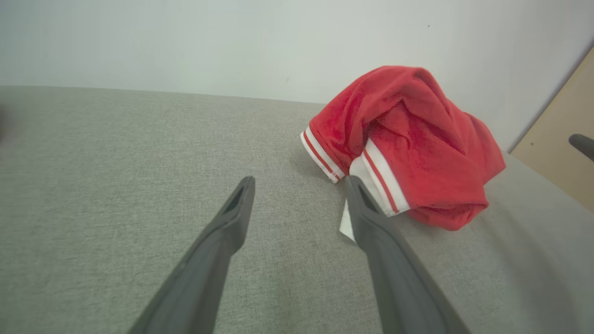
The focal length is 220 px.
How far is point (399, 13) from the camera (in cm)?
56.6
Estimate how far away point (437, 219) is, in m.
0.20
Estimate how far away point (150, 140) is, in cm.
23.7
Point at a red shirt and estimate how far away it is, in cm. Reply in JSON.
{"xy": [417, 138], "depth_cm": 19.1}
